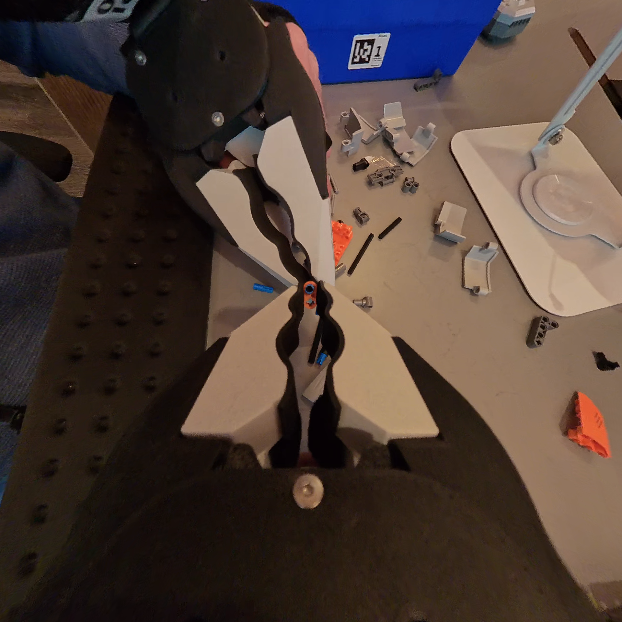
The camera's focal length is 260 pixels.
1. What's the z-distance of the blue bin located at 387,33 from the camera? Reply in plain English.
Maybe 26.9 cm.
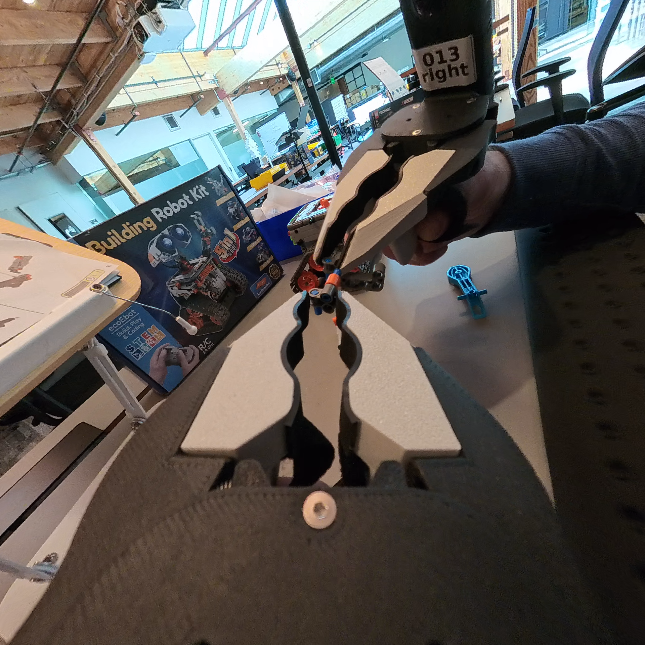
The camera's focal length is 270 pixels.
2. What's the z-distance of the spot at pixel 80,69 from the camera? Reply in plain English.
Maybe 418.6 cm.
